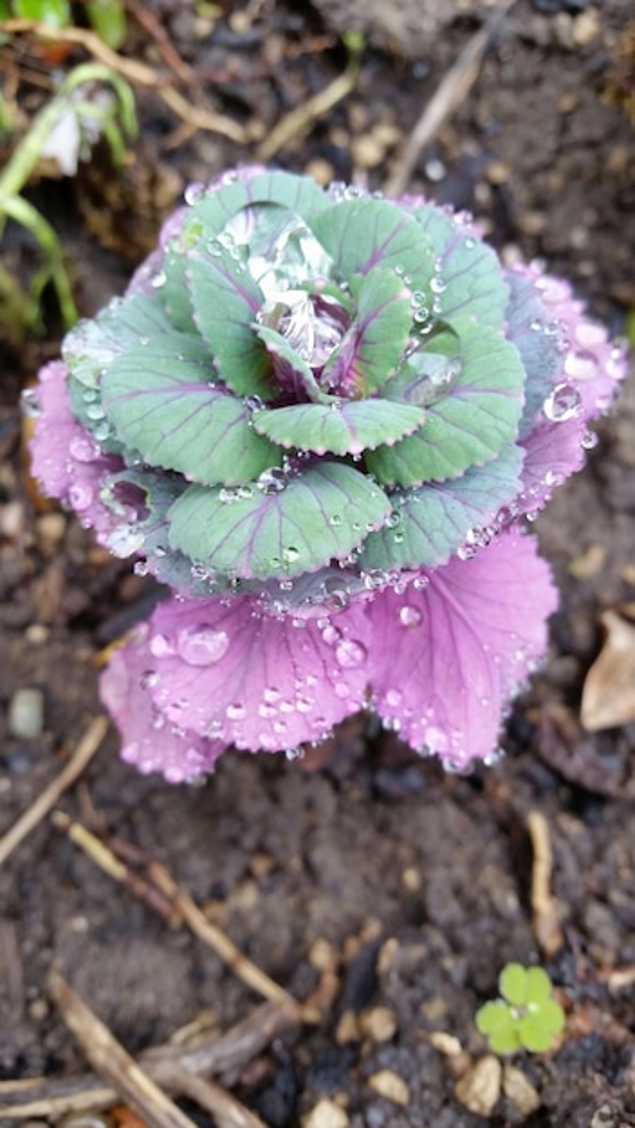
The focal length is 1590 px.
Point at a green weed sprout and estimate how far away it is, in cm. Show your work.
Pixel: (522, 1013)
Edge pixels: (509, 1053), (536, 968)
Span in the image = sqrt((536 - 509)^2 + (1053 - 968)^2) = 89 px
Actual span: about 2.3 cm
Depth = focal length * actual span / span in the image = 1590 * 2.3 / 89 = 41.1 cm
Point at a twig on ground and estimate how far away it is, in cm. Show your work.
Pixel: (174, 907)
Edge pixels: (55, 813), (298, 1008)
Span in the image = sqrt((298 - 55)^2 + (1008 - 813)^2) = 312 px
Actual span: about 8.8 cm
Depth = focal length * actual span / span in the image = 1590 * 8.8 / 312 = 44.8 cm
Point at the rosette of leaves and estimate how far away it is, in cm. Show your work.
Pixel: (322, 467)
Edge pixels: (289, 748), (354, 191)
Span in the image = sqrt((354 - 289)^2 + (748 - 191)^2) = 561 px
Actual span: about 12.5 cm
Depth = focal length * actual span / span in the image = 1590 * 12.5 / 561 = 35.4 cm
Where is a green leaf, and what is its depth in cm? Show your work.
Pixel: (278, 523)
Edge pixels: (170, 541), (388, 505)
Span in the image = sqrt((388 - 170)^2 + (541 - 505)^2) = 221 px
Actual span: about 4.6 cm
Depth = focal length * actual span / span in the image = 1590 * 4.6 / 221 = 33.1 cm
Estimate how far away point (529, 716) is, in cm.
47.0
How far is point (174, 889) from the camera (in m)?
0.449
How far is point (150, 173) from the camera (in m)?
0.510
